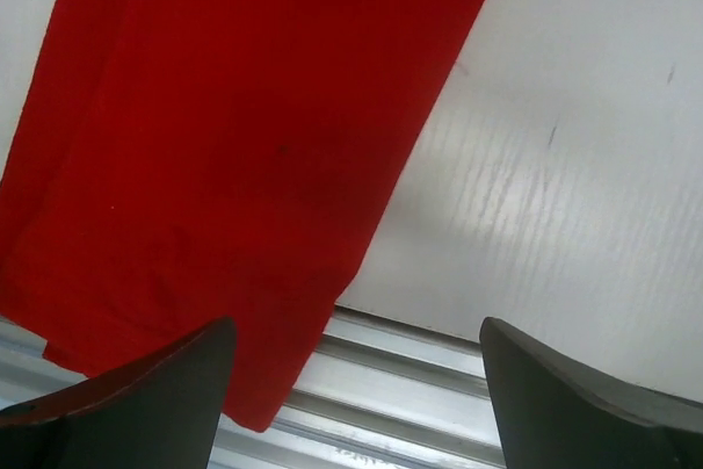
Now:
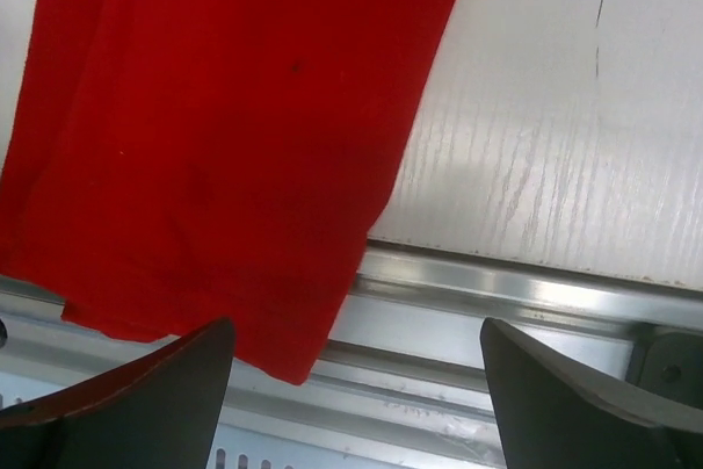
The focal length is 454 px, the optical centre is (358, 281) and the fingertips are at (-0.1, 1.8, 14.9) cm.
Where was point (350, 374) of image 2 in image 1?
[308, 420]
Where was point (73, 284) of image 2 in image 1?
[57, 330]
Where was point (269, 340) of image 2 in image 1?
[237, 387]
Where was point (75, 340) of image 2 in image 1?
[49, 367]
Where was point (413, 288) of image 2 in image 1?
[371, 351]
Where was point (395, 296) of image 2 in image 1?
[354, 357]
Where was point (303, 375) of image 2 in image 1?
[267, 421]
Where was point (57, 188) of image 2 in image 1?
[45, 233]
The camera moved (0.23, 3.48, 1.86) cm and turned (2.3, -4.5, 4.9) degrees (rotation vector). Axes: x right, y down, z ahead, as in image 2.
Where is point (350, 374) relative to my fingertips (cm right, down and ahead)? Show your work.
Same point in image 1: (308, 420)
Lens distortion: small
With the camera's turn undone = (308, 420) rotated by (-2.3, 4.5, -4.9) degrees = (356, 442)
Parallax in y = 442 - 374 = 68 px
Pixels from centre = 442 - 281 = 161 px
Depth = (focal length * move down - pixels from centre * move ahead) / parallax = (454 * 3.48 - 161 * 1.86) / 68 = (1579.92 - 299.46) / 68 = 1280.46 / 68 = 18.8 cm
Right of the camera = (x - centre x) * depth / focal length = (350 - 358) * 18.8 / 454 = -0.3 cm
Down from the camera = (y - centre y) * depth / focal length = (374 - 281) * 18.8 / 454 = 3.9 cm
Offset = (right, down, depth) - fingertips = (-0.3, 3.9, 18.8) - (-0.1, 1.8, 14.9) = (-0.2, 2.1, 3.9) cm
Would closing now pinch that exact spot? no
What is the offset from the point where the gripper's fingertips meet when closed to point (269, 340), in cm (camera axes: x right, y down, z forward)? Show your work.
Same point in image 1: (237, 387)
Lens distortion: small
With the camera's turn undone = (237, 387) rotated by (-2.3, 4.5, -4.9) degrees = (284, 413)
Parallax in y = 413 - 340 = 73 px
Pixels from centre = 413 - 281 = 132 px
Depth = (focal length * move down - pixels from centre * move ahead) / parallax = (454 * 3.48 - 132 * 1.86) / 73 = (1579.92 - 245.52) / 73 = 1334.4 / 73 = 18.3 cm
Right of the camera = (x - centre x) * depth / focal length = (269 - 358) * 18.3 / 454 = -3.6 cm
Down from the camera = (y - centre y) * depth / focal length = (340 - 281) * 18.3 / 454 = 2.4 cm
Offset = (right, down, depth) - fingertips = (-3.6, 2.4, 18.3) - (-0.1, 1.8, 14.9) = (-3.5, 0.6, 3.4) cm
Would closing now pinch that exact spot? no
